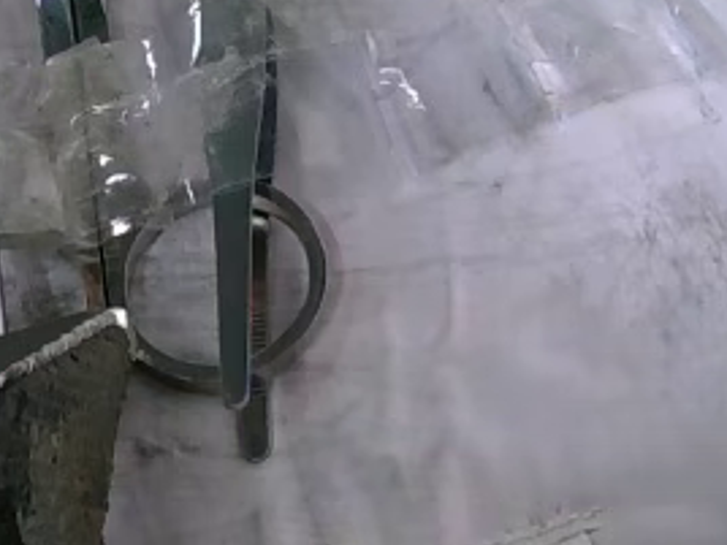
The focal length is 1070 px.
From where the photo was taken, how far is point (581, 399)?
10.0cm

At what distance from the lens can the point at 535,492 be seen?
0.095 meters

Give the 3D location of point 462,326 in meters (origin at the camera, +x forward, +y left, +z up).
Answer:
(0.106, -0.010, -0.005)

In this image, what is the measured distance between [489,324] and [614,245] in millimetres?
16

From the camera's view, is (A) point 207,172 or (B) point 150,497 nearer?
(B) point 150,497

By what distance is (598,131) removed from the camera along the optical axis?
11.9 cm

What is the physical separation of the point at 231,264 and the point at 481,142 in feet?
0.106

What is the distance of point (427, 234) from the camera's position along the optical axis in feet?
0.372

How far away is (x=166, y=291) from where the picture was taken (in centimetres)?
11.1

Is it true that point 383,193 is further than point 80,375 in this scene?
Yes

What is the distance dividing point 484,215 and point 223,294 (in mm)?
29

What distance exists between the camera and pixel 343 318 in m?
0.108

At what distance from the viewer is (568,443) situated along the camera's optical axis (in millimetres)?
98

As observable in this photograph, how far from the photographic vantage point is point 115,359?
9.9 centimetres

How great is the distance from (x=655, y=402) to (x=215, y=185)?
0.051 metres

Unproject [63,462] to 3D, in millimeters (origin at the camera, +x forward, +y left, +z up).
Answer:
(86, 24, -15)

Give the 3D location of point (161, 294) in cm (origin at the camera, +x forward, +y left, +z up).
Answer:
(11.1, 2.1, -0.2)

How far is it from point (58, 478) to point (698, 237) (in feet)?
0.221

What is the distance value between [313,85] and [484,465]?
5.3 cm

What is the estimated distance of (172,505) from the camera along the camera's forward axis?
9.6 cm
